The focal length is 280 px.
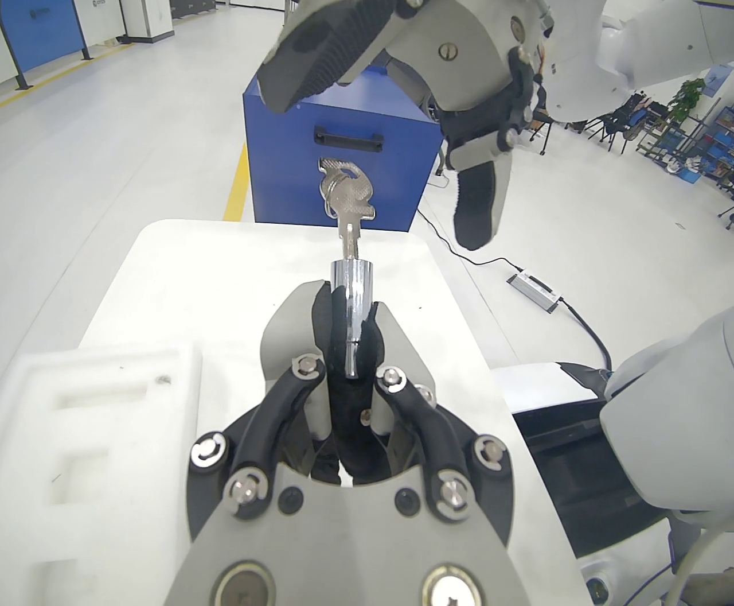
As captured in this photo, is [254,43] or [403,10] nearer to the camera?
[403,10]

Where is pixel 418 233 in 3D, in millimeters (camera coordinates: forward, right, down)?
(1824, 446, -499)

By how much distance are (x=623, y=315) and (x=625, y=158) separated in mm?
4396

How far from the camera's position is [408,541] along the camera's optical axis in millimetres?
50

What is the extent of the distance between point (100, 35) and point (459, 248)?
5.750m

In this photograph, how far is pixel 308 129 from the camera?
0.533 m

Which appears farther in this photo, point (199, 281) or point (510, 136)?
point (199, 281)

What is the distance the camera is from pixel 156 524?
0.226 m

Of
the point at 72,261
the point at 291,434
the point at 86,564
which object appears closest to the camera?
the point at 291,434

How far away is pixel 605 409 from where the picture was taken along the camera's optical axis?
14.80 inches

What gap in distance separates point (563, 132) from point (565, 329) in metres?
4.741

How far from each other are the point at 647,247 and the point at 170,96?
476.2 centimetres

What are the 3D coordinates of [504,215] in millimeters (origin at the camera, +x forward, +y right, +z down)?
(2179, 1237, -749)

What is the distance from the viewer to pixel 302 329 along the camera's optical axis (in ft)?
0.331

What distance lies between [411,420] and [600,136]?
262.59 inches

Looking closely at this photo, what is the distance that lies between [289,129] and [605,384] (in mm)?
1079

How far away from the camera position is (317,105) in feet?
1.671

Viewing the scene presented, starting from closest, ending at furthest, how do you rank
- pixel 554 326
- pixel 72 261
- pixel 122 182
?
pixel 72 261 < pixel 554 326 < pixel 122 182

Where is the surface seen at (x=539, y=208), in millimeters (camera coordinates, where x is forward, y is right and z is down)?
(2383, 1685, -895)

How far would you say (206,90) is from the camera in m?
2.804

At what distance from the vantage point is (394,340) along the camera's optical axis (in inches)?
4.08

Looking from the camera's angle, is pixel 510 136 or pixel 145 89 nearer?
pixel 510 136

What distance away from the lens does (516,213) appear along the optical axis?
7.339ft
